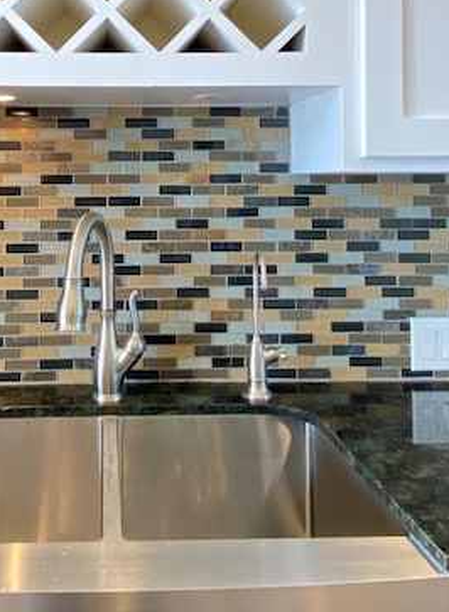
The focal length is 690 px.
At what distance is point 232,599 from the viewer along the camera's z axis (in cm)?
76

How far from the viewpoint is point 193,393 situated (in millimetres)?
1354

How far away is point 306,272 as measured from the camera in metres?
1.41

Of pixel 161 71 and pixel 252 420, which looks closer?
pixel 161 71

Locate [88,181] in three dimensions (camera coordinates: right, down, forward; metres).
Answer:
(-0.26, -0.24, 1.30)

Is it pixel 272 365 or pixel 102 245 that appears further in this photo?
pixel 272 365

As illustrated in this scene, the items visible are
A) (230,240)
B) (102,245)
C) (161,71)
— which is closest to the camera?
(161,71)

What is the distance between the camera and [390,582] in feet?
2.61

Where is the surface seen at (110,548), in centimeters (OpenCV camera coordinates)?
(-13, 26, 81)

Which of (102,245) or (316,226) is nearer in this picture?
(102,245)

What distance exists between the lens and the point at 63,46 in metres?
1.04

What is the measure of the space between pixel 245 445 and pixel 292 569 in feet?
1.70

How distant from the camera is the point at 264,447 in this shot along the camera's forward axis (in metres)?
1.32

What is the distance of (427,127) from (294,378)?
1.88ft

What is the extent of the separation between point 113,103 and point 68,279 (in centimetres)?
42

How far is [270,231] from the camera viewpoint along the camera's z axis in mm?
1387

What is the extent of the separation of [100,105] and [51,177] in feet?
0.56

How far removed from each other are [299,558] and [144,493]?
50 cm

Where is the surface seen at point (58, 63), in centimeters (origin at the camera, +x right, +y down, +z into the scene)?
(-24, -36, 95)

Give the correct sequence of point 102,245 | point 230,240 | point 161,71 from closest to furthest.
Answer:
1. point 161,71
2. point 102,245
3. point 230,240

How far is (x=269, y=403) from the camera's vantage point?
4.37ft

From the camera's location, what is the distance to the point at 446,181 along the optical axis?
143cm

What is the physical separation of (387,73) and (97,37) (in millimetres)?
445
